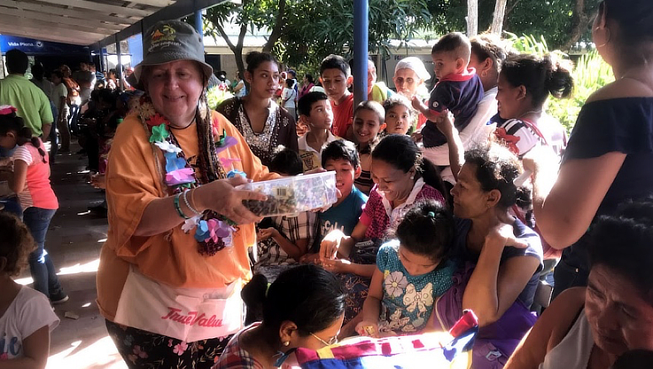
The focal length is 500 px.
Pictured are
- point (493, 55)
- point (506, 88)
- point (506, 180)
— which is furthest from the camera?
point (493, 55)

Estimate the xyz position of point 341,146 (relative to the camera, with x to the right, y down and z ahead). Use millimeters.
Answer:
(89, -222, 2943)

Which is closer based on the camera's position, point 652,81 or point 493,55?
point 652,81

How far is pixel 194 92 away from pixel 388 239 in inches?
52.1

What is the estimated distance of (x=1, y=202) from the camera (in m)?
3.46

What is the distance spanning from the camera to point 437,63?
3.09 m

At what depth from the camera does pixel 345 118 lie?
419 cm

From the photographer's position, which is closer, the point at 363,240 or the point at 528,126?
the point at 528,126

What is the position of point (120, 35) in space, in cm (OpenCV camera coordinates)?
(-418, -301, 1018)

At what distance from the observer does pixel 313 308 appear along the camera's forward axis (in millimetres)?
1508

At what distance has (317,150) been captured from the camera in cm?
371

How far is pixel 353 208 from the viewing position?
297cm

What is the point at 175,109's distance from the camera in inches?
64.1

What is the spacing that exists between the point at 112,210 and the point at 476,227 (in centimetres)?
142

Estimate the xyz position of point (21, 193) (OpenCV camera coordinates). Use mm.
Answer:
(-2136, 65, 3531)

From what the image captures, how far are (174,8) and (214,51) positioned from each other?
16.7 m

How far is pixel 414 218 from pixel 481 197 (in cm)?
29

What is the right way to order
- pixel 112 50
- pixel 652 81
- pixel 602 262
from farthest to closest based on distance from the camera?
pixel 112 50 → pixel 652 81 → pixel 602 262

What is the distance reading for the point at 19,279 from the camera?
420cm

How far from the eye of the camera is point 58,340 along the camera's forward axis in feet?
11.0

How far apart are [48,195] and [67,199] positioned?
389 centimetres

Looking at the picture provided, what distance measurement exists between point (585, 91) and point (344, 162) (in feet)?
7.46

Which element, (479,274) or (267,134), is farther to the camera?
(267,134)
